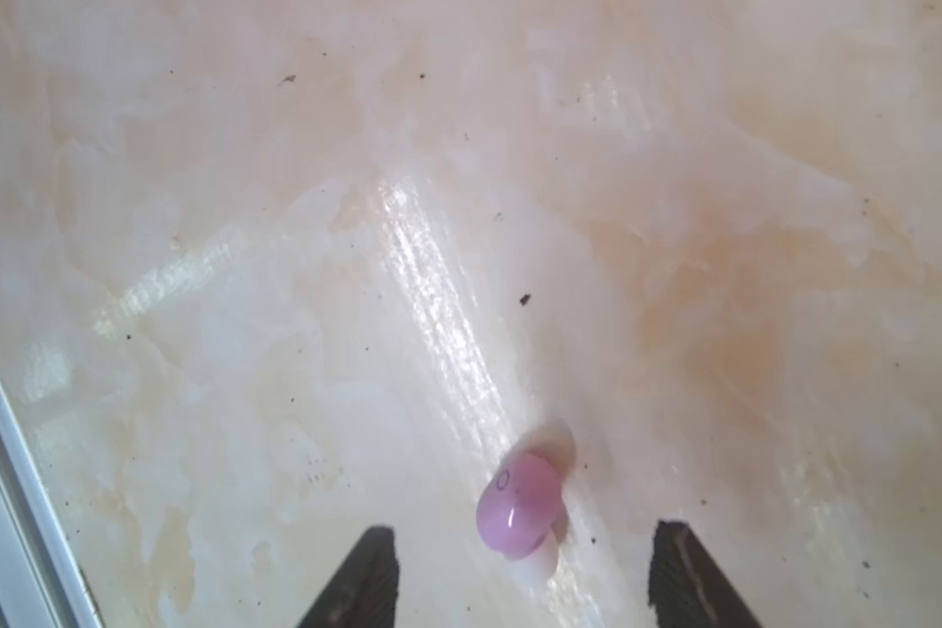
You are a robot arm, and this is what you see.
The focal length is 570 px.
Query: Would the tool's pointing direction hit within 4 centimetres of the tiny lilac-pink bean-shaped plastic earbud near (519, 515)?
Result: Yes.
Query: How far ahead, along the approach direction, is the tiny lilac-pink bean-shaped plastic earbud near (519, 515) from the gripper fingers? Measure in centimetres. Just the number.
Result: 2.2
